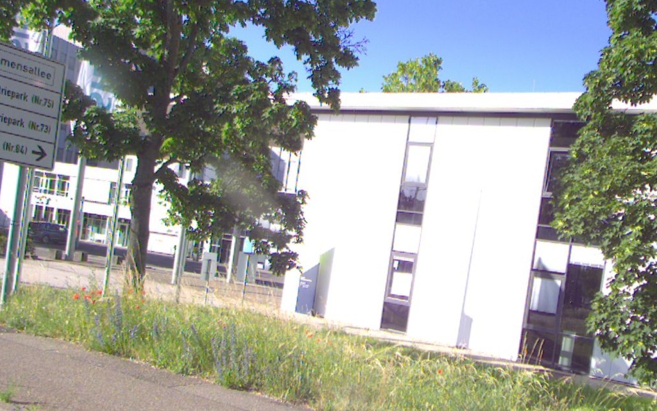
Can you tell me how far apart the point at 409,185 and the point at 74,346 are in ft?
54.3

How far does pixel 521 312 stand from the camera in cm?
2144

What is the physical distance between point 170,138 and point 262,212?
7.71 ft

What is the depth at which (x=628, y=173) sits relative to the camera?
901cm

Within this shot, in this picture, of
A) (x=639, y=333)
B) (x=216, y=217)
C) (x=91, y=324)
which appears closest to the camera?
(x=639, y=333)

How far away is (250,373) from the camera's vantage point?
7.95 m

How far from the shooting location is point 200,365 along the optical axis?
844cm

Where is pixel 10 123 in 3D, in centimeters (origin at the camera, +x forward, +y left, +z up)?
(1192, 510, 124)

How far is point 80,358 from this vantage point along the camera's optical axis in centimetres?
865

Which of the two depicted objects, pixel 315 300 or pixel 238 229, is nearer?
pixel 238 229

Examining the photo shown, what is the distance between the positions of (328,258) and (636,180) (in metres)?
18.0

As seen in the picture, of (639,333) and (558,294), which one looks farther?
(558,294)

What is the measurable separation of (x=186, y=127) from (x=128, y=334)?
18.9 feet

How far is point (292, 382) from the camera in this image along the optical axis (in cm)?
780

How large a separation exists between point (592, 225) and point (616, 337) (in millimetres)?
1503

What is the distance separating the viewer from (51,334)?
33.7ft

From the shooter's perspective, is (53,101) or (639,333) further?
(53,101)

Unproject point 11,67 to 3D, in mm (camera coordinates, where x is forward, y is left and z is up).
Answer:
(11922, 5041, 2081)

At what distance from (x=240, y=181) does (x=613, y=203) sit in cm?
914

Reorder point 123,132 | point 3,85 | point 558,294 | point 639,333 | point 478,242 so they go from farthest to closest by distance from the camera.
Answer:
point 478,242 > point 558,294 > point 123,132 > point 3,85 > point 639,333

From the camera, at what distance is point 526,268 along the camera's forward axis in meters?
21.5

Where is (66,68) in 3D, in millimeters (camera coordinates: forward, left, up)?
(12621, 4433, 2213)

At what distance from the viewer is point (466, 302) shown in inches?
892
